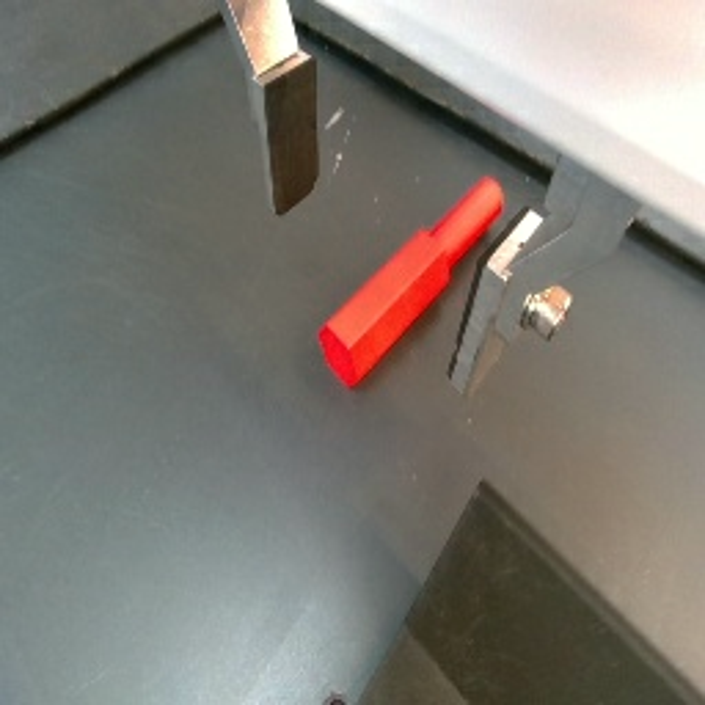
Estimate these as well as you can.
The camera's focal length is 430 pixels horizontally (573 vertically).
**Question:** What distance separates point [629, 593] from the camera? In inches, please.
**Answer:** 5.3 in

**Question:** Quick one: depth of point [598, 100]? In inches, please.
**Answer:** 2.5 in

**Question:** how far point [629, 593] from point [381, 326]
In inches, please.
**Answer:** 4.1 in

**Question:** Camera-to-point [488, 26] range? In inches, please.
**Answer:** 2.8 in

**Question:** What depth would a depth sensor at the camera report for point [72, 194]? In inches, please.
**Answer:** 8.7 in

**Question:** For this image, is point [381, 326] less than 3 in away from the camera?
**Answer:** no

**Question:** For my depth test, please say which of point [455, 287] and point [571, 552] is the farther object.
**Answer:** point [455, 287]

